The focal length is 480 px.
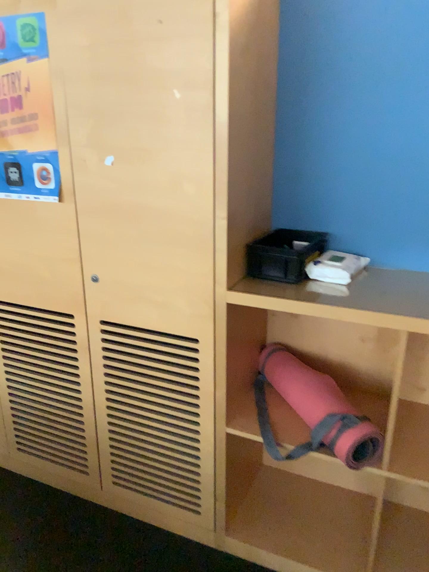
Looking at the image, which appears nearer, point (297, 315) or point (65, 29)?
point (65, 29)

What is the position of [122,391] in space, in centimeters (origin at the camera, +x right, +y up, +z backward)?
(-35, -43, -182)

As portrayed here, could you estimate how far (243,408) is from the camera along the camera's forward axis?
5.71 ft

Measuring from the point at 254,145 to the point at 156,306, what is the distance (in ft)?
2.10

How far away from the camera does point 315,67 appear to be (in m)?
1.62

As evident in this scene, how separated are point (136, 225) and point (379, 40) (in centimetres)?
98

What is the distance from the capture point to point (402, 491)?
6.42 feet

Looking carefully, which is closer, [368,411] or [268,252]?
[268,252]

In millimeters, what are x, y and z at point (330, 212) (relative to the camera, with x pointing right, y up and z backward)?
(429, 247, -1743)

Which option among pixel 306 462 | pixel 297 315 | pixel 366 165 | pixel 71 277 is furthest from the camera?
pixel 306 462

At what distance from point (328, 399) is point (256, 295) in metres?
0.44

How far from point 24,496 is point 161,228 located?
1.42 metres

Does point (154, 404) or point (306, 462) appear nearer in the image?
point (154, 404)

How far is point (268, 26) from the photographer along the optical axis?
1.55 meters

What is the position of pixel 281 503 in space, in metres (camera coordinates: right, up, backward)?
(0.28, -0.92, -1.97)

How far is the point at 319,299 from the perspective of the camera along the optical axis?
1.47 m

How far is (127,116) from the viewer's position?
4.81 ft

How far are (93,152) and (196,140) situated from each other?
0.38 metres

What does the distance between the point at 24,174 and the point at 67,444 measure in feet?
3.79

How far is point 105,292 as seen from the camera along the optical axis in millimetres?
1715

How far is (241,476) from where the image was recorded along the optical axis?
80.7 inches

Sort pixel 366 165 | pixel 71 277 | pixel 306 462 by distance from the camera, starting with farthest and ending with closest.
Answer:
pixel 306 462 > pixel 71 277 > pixel 366 165

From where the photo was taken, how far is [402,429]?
1666 millimetres
